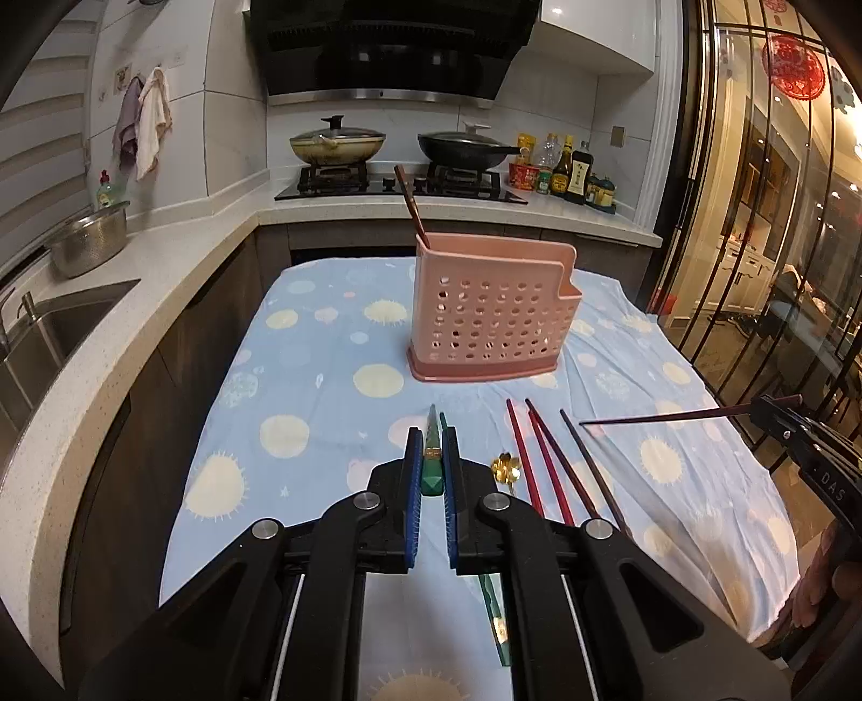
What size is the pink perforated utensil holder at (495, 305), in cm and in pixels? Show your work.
Physical size ≈ 15.9 cm
Opposite edges: (490, 380), (501, 237)
Apparent size = √((501 - 490)² + (380 - 237)²) = 143 px
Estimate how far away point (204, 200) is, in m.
0.646
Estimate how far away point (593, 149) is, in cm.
121.1
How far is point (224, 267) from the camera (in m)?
0.558
